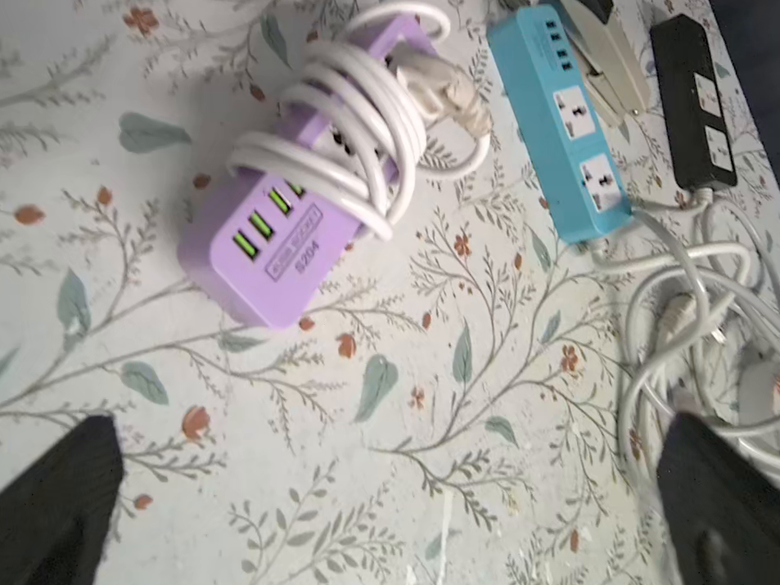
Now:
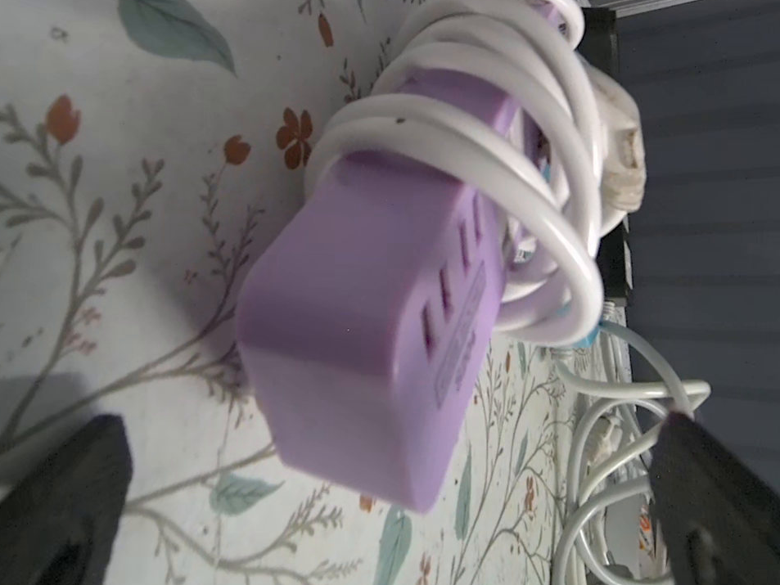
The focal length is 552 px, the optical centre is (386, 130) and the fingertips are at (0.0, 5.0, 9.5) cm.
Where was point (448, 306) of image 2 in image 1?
[266, 232]
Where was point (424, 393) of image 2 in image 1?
[251, 275]
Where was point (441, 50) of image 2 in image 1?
[295, 90]
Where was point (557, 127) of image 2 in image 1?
[343, 121]
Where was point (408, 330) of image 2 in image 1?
[222, 249]
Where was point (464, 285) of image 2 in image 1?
[287, 219]
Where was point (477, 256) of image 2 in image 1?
[302, 202]
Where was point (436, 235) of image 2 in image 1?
[243, 200]
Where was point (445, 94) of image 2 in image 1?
[289, 118]
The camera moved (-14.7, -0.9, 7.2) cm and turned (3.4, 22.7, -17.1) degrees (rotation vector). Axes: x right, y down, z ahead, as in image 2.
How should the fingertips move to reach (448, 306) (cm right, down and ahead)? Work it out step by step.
In image 1: (266, 232)
Lens distortion: small
Corrected for the turn = (266, 232) rotated by (-3.4, -22.7, 17.1) degrees = (-39, 205)
Shift in x = -39 - 448 = -487 px
Pixels from centre = -39 - 386 = -425 px
Depth = (focal length * move right - pixels from centre * move ahead) / shift = (552 * (-14.7) - (-425) * 7.2) / (-487) = (-8114.4 - (-3060)) / (-487) = -5054.4 / (-487) = 10.4 cm
Right of the camera: about 1.2 cm
Down from the camera: about 3.1 cm
Offset = (right, down, depth) - fingertips = (1.2, 3.1, 10.4) - (0.0, 5.0, 9.5) = (1.2, -1.9, 0.9) cm
Between the fingers? no
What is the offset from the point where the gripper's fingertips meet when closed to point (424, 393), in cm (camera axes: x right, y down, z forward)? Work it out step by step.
In image 1: (251, 275)
Lens distortion: small
Corrected for the turn = (251, 275) rotated by (-3.4, -22.7, 17.1) degrees = (-80, 252)
Shift in x = -80 - 424 = -504 px
Pixels from centre = -80 - 386 = -466 px
Depth = (focal length * move right - pixels from centre * move ahead) / shift = (552 * (-14.7) - (-466) * 7.2) / (-504) = (-8114.4 - (-3355.2)) / (-504) = -4759.2 / (-504) = 9.4 cm
Right of the camera: about 0.6 cm
Down from the camera: about 4.2 cm
Offset = (right, down, depth) - fingertips = (0.6, 4.2, 9.4) - (0.0, 5.0, 9.5) = (0.6, -0.8, -0.1) cm
Between the fingers? yes
